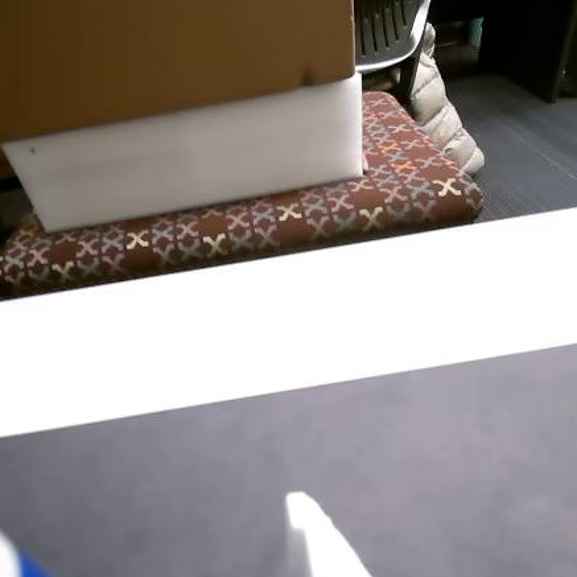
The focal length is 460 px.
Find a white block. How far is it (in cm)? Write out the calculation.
Position in the image: (182, 152)
Opposite edges: (25, 190), (361, 124)
Size in pixels = √((361 - 25)² + (190 - 124)²) = 342 px
Real size ≈ 39.6 cm
Depth = focal length · real size / size in pixels = 460 · 39.6 / 342 = 53.3 cm
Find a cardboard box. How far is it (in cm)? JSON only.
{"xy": [130, 46], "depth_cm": 44.3}
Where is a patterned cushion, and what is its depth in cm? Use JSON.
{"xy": [235, 222], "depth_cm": 53.0}
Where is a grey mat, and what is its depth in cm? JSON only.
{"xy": [432, 469], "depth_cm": 12.7}
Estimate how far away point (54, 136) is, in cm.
49.8
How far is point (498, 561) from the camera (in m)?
0.108
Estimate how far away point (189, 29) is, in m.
0.437
